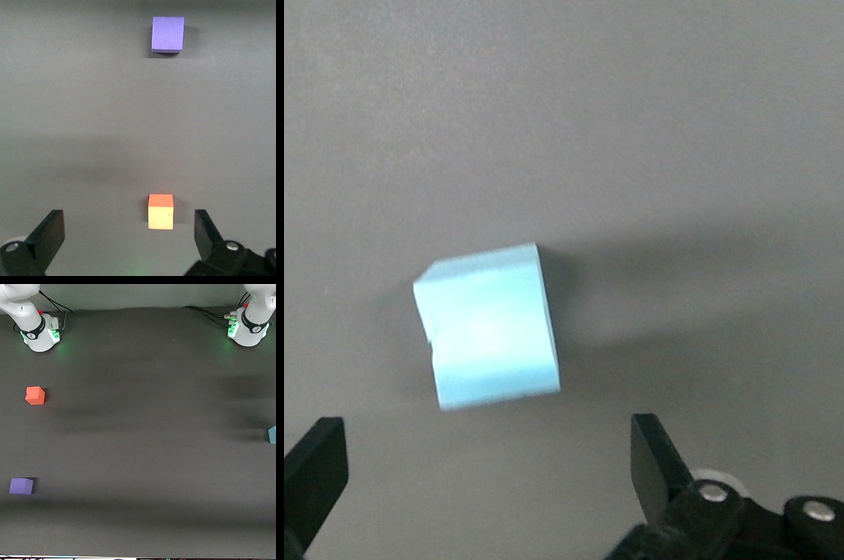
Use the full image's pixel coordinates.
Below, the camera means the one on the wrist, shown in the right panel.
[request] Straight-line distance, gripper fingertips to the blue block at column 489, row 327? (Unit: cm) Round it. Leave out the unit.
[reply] 6
